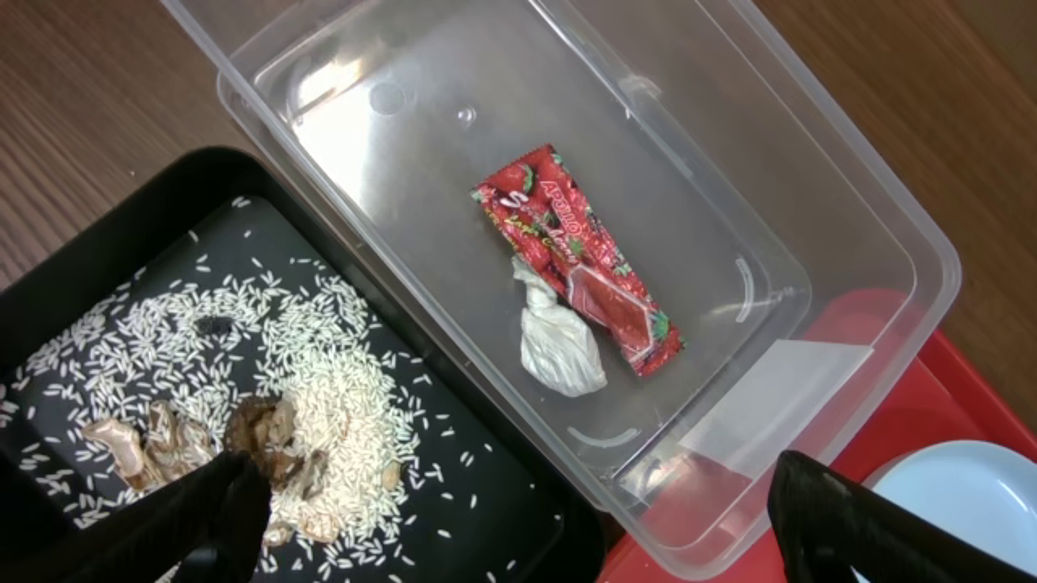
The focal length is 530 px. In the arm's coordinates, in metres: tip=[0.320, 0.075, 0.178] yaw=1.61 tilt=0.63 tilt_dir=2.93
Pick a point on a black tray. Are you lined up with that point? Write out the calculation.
Black tray: at (530, 525)
Where the gripper would land if lowered straight down: (454, 408)
Gap right in the image ≈ 0.042 m
Gap up in the image ≈ -0.061 m
Image right, in the arm's axes = (cos(yaw), sin(yaw)) = (cos(1.61), sin(1.61)) = (-0.039, 0.999)
Image up, in the arm's axes = (-sin(yaw), cos(yaw)) = (-0.999, -0.039)
Move = gap right × image right + gap up × image up = 0.042 × (-0.039, 0.999) + (-0.061) × (-0.999, -0.039) = (0.059, 0.044) m
Target = tip + move = (0.320, 0.075) + (0.059, 0.044) = (0.379, 0.119) m
Distance to move = √(0.059² + 0.044²) = 0.074 m
Lined up (within 0.02 m)? 0.074 ≥ 0.02, so no
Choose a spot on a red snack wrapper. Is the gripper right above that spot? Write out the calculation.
Red snack wrapper: at (530, 196)
Where the gripper would land if lowered straight down: (454, 408)
Gap right in the image ≈ 0.035 m
Gap up in the image ≈ 0.112 m
Image right, in the arm's axes = (cos(yaw), sin(yaw)) = (cos(1.61), sin(1.61)) = (-0.039, 0.999)
Image up, in the arm's axes = (-sin(yaw), cos(yaw)) = (-0.999, -0.039)
Move = gap right × image right + gap up × image up = 0.035 × (-0.039, 0.999) + 0.112 × (-0.999, -0.039) = (-0.113, 0.031) m
Target = tip + move = (0.320, 0.075) + (-0.113, 0.031) = (0.207, 0.106) m
Distance to move = √((-0.113)² + 0.031²) = 0.117 m
Lined up (within 0.02 m)? 0.117 ≥ 0.02, so no
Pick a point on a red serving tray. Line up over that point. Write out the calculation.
Red serving tray: at (942, 405)
Where the gripper would land if lowered straight down: (454, 408)
Gap right in the image ≈ 0.306 m
Gap up in the image ≈ 0.000 m
Image right, in the arm's axes = (cos(yaw), sin(yaw)) = (cos(1.61), sin(1.61)) = (-0.039, 0.999)
Image up, in the arm's axes = (-sin(yaw), cos(yaw)) = (-0.999, -0.039)
Move = gap right × image right + gap up × image up = 0.306 × (-0.039, 0.999) + 0.000 × (-0.999, -0.039) = (-0.012, 0.306) m
Target = tip + move = (0.320, 0.075) + (-0.012, 0.306) = (0.308, 0.381) m
Distance to move = √((-0.012)² + 0.306²) = 0.306 m
Lined up before the move (within 0.02 m)? 0.306 ≥ 0.02, so no
